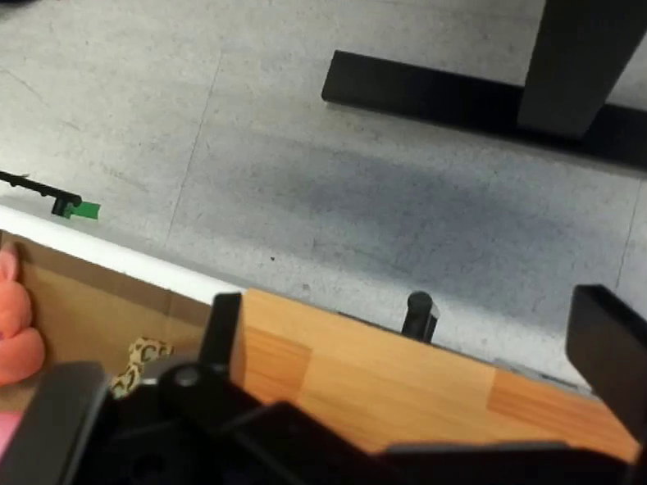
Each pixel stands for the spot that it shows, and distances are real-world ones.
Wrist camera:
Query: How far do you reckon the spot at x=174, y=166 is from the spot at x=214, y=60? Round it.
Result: 18 cm
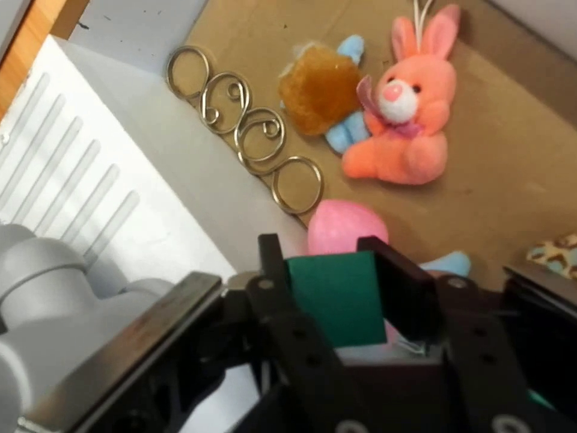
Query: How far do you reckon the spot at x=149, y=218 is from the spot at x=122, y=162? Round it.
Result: 3 cm
